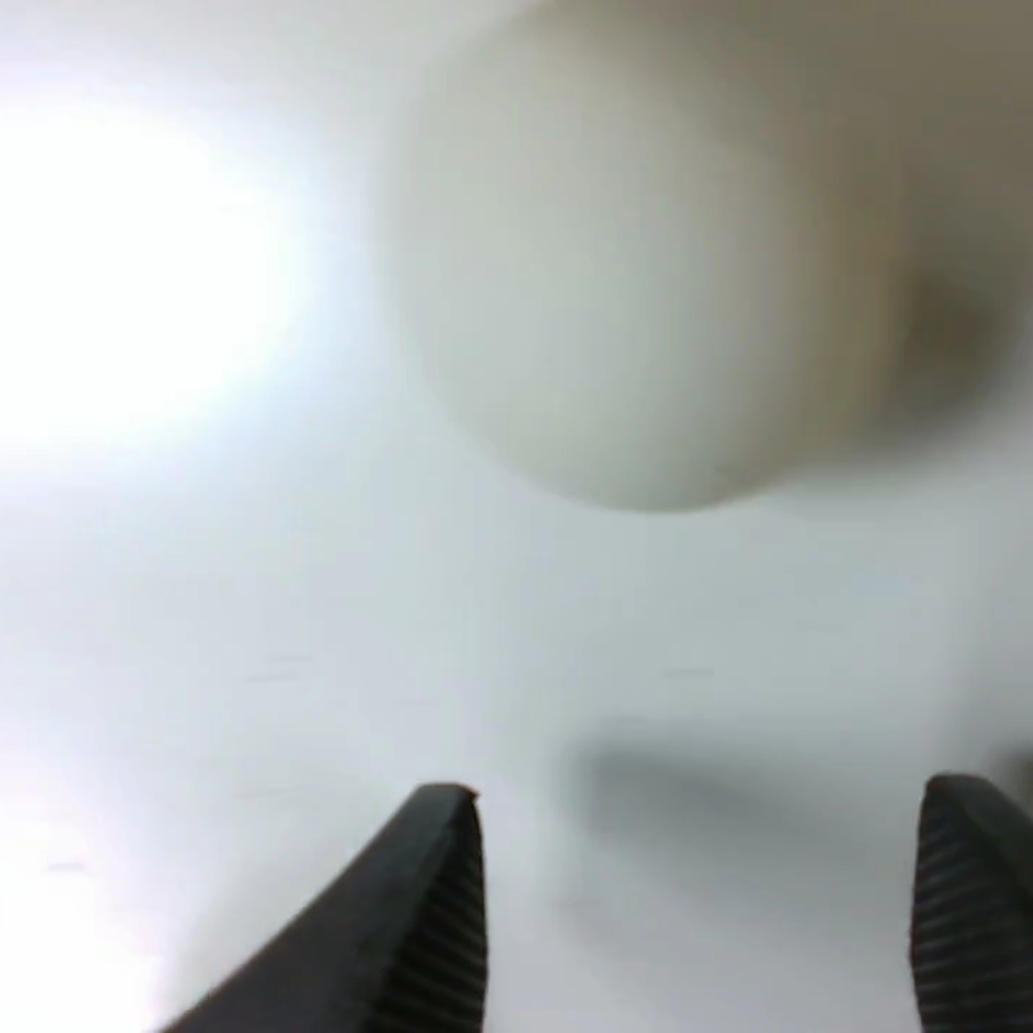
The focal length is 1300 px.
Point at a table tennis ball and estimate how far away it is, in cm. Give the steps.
Position in the image: (644, 241)
Endpoints: (413, 115), (863, 411)
Size in the image = √((863 − 413)² + (411 − 115)²) = 539 px
Real size ≈ 5.0 cm
Depth = focal length × real size / size in the image = 1300 × 5.0 / 539 = 12.1 cm
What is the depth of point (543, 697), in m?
0.131
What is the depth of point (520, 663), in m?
0.130
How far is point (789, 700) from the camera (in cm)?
12.8
